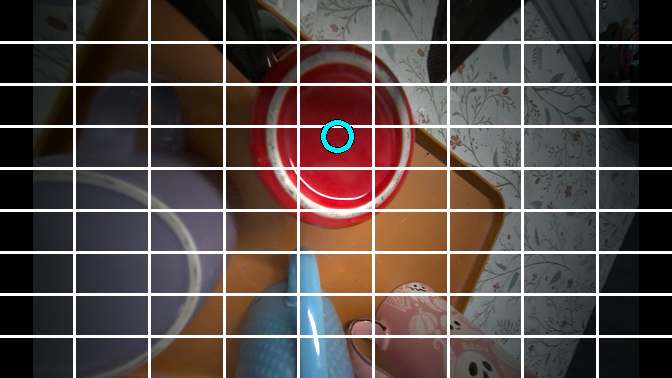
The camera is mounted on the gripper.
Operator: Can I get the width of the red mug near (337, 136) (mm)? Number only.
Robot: 75
